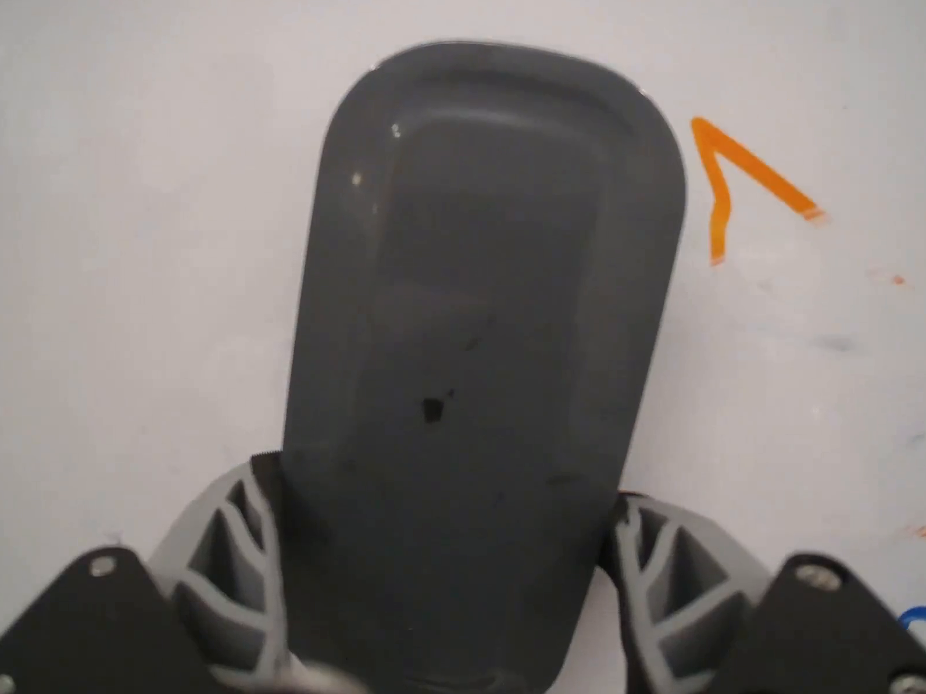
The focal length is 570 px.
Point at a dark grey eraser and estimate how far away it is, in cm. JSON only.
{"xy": [483, 374], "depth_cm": 9.6}
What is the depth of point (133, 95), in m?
0.12
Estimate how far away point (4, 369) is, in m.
0.14
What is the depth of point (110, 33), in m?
0.11
